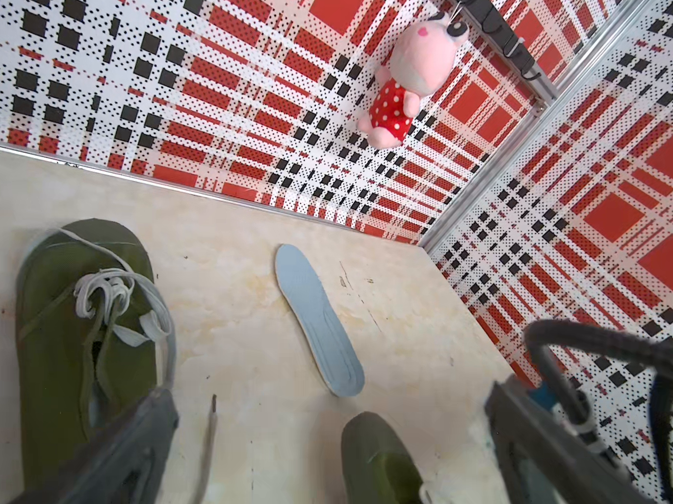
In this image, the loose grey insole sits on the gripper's left.
